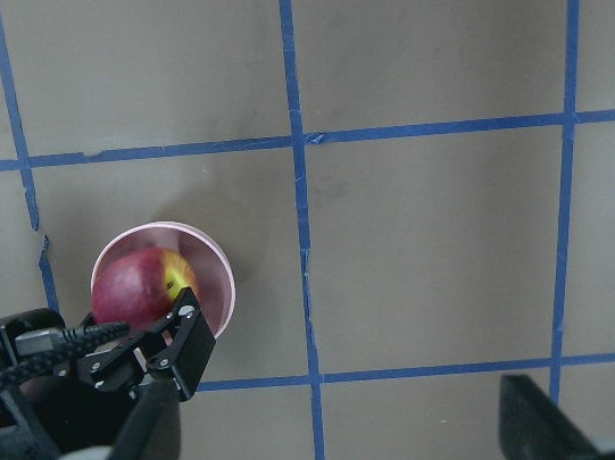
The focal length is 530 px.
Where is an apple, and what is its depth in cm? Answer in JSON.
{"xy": [139, 286], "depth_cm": 38.9}
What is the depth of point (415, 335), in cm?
50.9
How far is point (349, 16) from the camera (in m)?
0.437
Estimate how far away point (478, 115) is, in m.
0.457
